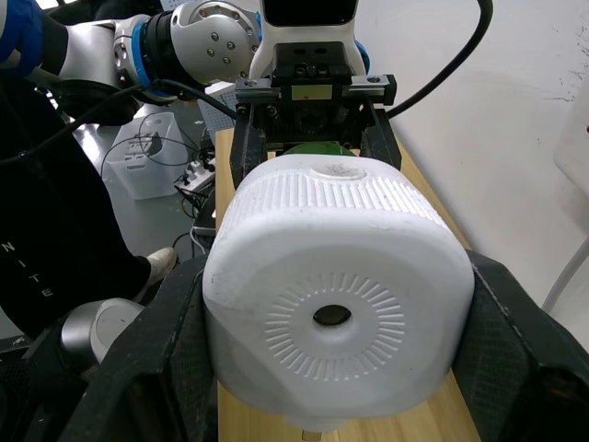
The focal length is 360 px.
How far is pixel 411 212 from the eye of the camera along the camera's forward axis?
7.1 centimetres

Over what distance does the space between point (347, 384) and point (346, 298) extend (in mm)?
22

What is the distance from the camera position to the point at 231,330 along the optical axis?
0.242ft

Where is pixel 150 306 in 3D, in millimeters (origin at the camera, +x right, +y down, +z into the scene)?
(-28, 16, 70)

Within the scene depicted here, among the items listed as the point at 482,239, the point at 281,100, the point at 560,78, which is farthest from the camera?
the point at 482,239

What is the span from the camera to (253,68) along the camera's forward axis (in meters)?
0.20

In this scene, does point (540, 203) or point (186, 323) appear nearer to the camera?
point (186, 323)

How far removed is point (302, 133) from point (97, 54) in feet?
0.64

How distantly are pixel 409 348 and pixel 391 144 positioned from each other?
106 mm

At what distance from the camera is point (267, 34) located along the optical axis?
18.0 cm

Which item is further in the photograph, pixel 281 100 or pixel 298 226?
pixel 281 100

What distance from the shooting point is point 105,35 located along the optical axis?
27.5 centimetres

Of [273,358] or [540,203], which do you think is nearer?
[273,358]

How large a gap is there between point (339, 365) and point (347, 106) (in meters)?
0.14

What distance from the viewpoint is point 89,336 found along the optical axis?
343 millimetres

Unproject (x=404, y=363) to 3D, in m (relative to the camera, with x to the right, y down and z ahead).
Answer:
(0.024, 0.030, 0.079)

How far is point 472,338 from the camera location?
0.07 metres

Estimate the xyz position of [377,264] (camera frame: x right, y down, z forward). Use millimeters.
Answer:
(16, 8, 68)

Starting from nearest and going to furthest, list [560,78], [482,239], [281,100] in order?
[281,100] → [560,78] → [482,239]

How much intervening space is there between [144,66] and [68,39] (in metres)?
0.06

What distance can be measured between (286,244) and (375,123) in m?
0.12

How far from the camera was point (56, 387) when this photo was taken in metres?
0.32

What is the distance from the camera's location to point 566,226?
28.0cm
